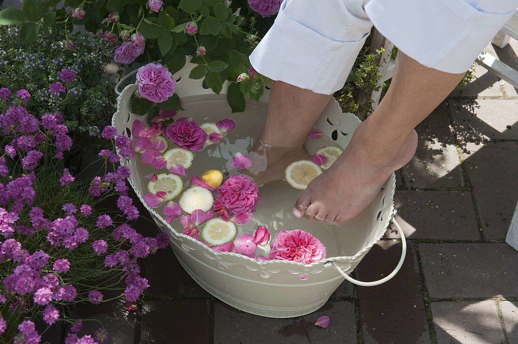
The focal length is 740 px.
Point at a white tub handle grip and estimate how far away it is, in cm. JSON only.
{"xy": [386, 277], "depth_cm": 91.4}
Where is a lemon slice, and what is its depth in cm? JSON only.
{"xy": [218, 231], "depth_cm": 107.4}
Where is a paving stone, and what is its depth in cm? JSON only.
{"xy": [285, 328], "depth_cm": 107.4}
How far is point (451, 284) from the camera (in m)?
1.12
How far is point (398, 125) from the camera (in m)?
0.92
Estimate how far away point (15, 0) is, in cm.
140.5
